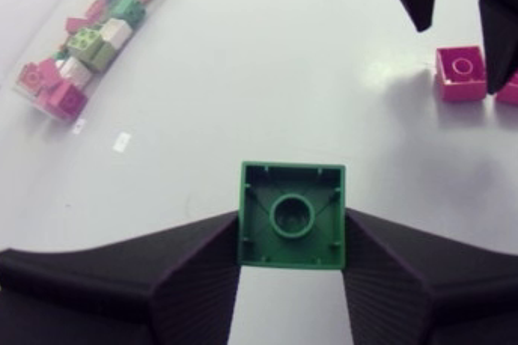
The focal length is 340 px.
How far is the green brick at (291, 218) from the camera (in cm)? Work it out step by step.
Actual size ≈ 3.1 cm
Edge pixels: (291, 164), (291, 267)
Size in pixels = 267 − 164 = 103 px
Distance from the camera = focal length × actual size ÷ size in pixels = 340 × 3.1 ÷ 103 = 10.2 cm
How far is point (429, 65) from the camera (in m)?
0.231
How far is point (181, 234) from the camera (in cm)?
7.3
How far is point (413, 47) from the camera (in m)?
0.243
